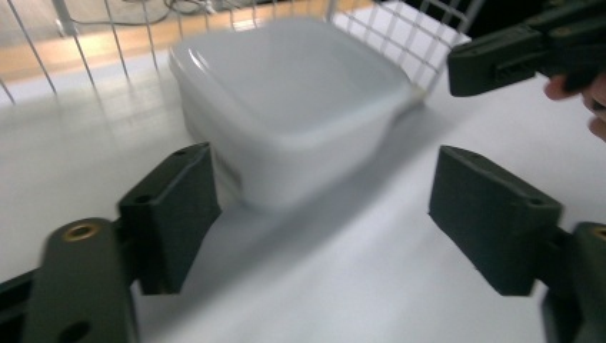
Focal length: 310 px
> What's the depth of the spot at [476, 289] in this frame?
19.0 centimeters.
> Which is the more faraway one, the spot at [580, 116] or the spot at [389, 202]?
The spot at [580, 116].
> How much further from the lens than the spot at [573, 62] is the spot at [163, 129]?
9.6 centimeters.
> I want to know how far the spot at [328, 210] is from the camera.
21.2 centimeters.
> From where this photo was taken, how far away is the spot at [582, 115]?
36.5 centimeters.
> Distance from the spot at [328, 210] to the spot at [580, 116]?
35.8 centimeters.
